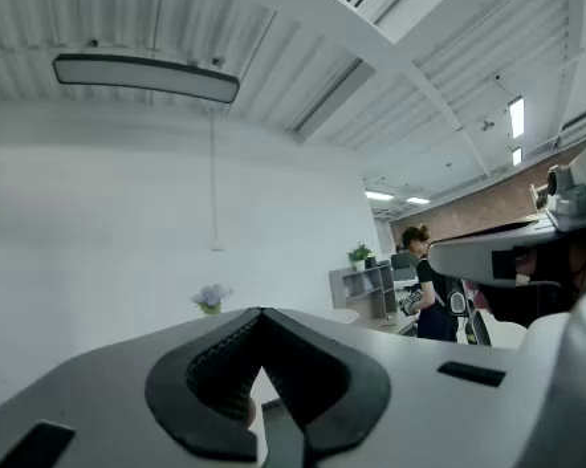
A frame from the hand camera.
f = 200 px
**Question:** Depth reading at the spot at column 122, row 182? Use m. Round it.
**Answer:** roughly 1.1 m

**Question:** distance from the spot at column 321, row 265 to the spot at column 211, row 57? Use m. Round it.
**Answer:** roughly 2.0 m

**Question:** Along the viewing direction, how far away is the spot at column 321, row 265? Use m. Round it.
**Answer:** roughly 1.9 m

